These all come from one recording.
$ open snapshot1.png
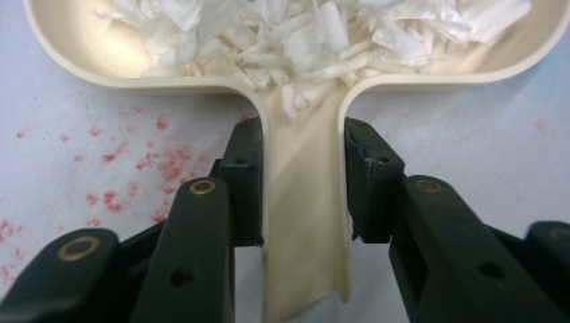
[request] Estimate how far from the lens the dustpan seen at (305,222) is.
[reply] Maybe 0.102 m.
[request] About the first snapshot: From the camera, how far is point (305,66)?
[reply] 0.098 m from the camera.
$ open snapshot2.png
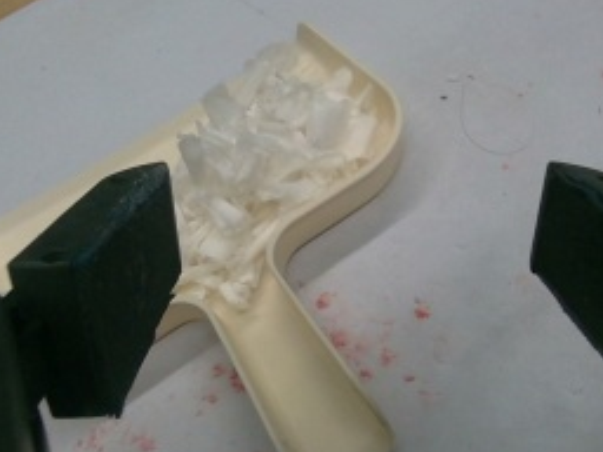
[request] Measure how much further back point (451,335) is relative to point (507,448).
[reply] 0.021 m farther.
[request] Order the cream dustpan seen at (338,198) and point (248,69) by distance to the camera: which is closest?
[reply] Pretty sure it's the cream dustpan seen at (338,198).
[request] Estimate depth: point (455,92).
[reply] Maybe 0.210 m.
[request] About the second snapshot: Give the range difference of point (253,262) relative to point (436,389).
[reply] That's about 0.033 m.
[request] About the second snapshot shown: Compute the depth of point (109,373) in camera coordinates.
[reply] Roughly 0.080 m from the viewpoint.
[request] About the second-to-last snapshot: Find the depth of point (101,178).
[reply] Point (101,178) sits about 0.114 m away.
